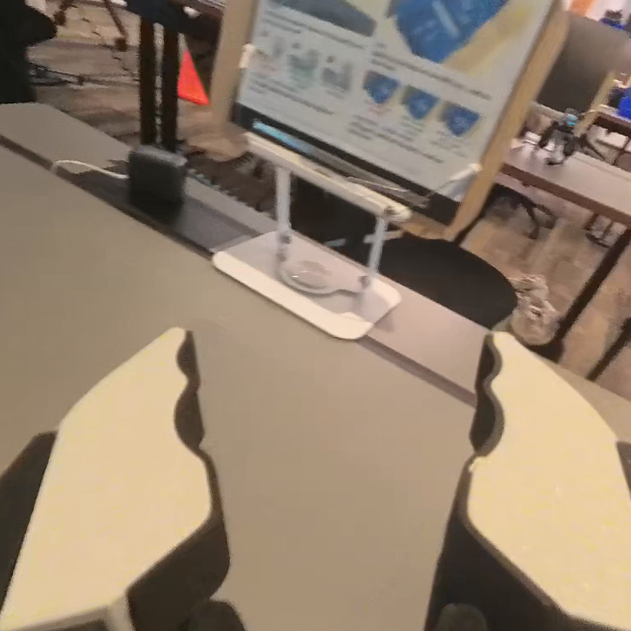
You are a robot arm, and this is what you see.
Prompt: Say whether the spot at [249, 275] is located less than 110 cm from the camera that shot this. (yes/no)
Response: Yes

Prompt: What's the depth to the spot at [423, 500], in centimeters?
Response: Around 39.5 cm.

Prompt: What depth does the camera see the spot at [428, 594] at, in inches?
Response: 12.8 in or so.

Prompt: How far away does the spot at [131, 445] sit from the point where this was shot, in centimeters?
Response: 8.4 cm or so.

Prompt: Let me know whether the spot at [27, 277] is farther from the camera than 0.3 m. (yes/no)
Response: Yes

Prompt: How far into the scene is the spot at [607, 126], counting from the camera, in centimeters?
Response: I'd estimate 349.9 cm.

